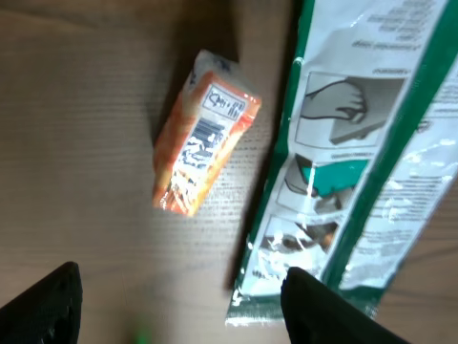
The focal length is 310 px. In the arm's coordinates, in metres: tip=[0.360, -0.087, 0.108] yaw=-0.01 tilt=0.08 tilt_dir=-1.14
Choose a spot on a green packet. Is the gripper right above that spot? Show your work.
Green packet: at (385, 116)
Spot straight below the gripper: (179, 175)
Gap right in the picture ≈ 0.111 m
Gap up in the picture ≈ 0.021 m
Picture right, in the arm's axes = (cos(yaw), sin(yaw)) = (cos(-0.01), sin(-0.01)) = (1.000, -0.010)
Picture up, in the arm's axes = (-sin(yaw), cos(yaw)) = (0.010, 1.000)
Move = gap right · picture right + gap up · picture up = 0.111 · (1.000, -0.010) + 0.021 · (0.010, 1.000) = (0.111, 0.020) m
New position = tip + move = (0.360, -0.087) + (0.111, 0.020) = (0.471, -0.067) m
Length of the move = √(0.111² + 0.020²) = 0.113 m
Lined up (within 0.02 m)? 0.113 ≥ 0.02, so no
